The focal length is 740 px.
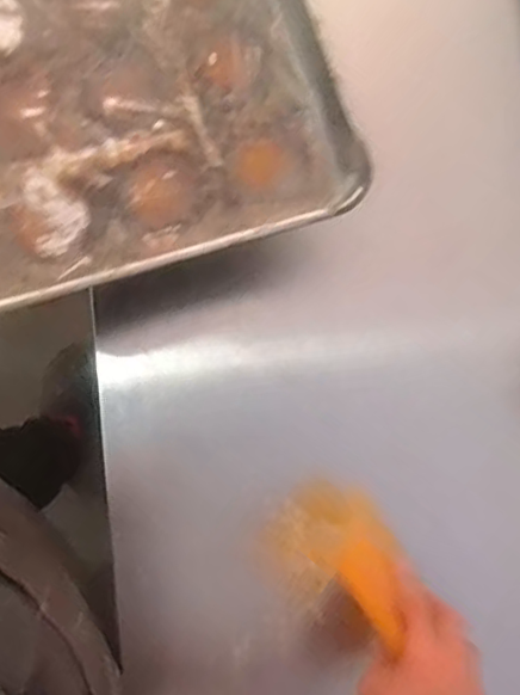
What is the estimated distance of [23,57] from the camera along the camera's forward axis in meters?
0.60

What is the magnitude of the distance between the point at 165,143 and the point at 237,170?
6.5 cm

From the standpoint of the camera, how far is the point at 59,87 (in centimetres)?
60.3

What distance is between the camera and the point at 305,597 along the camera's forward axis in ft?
2.31

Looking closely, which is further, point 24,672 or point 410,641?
point 410,641

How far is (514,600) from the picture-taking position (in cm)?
85.1

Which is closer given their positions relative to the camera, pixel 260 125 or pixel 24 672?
pixel 24 672

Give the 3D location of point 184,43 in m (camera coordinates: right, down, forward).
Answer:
(-0.067, -0.263, 0.627)

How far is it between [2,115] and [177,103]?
0.15m

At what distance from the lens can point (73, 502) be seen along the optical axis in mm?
1247

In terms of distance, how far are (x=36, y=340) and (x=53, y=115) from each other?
983 millimetres

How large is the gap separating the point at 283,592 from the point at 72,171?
1.407 feet

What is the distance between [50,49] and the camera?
0.60 meters

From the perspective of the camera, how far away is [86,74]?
608mm

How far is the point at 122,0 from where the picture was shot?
24.48 inches

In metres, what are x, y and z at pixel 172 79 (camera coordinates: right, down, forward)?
(-0.076, -0.230, 0.620)

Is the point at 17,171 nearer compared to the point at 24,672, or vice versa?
the point at 24,672

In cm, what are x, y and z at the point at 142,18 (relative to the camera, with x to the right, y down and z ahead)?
(-10.3, -28.6, 62.4)

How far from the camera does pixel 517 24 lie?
0.80 m

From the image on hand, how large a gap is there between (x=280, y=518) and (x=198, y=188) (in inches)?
12.84

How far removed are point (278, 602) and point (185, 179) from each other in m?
0.40
